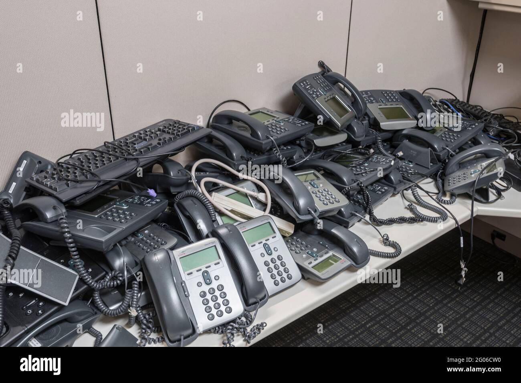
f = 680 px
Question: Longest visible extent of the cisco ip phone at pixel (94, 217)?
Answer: about 0.26 m

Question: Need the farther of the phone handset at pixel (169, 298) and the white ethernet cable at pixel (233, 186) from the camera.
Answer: the white ethernet cable

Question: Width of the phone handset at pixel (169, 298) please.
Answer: about 0.06 m

